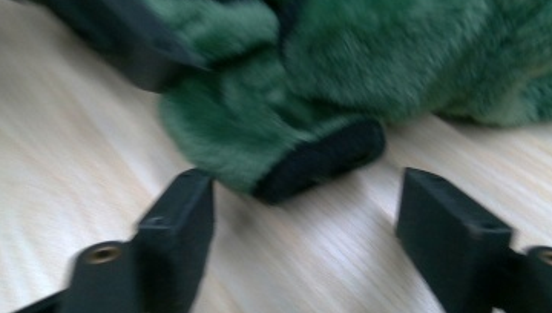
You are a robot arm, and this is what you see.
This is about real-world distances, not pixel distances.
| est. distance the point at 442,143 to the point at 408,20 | 0.052 metres |
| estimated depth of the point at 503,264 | 0.062 metres |
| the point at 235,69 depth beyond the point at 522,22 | 0.032 metres |
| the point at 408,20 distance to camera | 0.096 metres |
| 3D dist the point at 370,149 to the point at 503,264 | 0.054 metres |
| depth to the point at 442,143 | 0.126 metres |
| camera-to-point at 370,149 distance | 0.110 metres |
